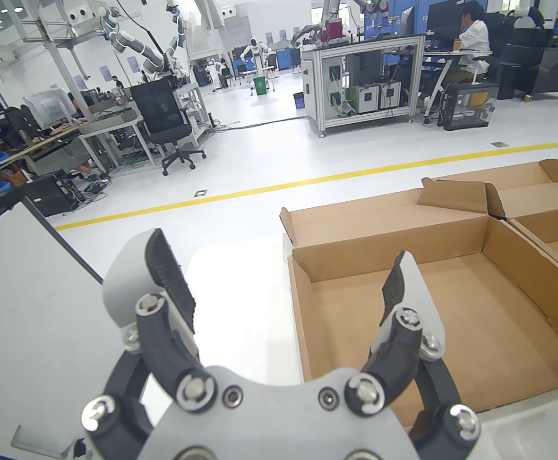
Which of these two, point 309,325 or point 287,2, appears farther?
point 287,2

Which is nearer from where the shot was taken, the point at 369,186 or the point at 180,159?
the point at 369,186

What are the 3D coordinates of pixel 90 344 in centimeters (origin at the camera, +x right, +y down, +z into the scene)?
(-41.1, 24.8, 45.6)

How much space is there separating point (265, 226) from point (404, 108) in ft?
8.46

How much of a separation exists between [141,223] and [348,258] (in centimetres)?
227.6

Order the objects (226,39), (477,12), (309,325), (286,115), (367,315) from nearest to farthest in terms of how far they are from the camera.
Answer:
(309,325)
(367,315)
(477,12)
(286,115)
(226,39)

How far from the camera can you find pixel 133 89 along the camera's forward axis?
270.5 cm

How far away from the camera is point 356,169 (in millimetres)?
2194

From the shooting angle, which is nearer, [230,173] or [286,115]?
[230,173]

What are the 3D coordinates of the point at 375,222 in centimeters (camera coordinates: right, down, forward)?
(17.3, -1.3, 40.1)

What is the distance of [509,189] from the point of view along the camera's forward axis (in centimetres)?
47.8

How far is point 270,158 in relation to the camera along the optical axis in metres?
2.76

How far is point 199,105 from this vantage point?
3892 millimetres

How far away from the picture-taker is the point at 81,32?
11.102ft

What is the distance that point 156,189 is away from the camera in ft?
8.82

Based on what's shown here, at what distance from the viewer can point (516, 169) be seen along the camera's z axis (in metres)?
0.51

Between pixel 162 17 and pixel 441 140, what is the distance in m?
4.52

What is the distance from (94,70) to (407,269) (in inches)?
243.59

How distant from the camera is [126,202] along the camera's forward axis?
2.56 m

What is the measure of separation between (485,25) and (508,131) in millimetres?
1346

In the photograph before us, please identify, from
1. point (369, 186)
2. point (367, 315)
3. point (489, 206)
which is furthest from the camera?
point (369, 186)

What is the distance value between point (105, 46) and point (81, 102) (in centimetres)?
160.0

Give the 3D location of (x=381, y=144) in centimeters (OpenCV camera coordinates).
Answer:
(113.7, -95.0, 251.8)
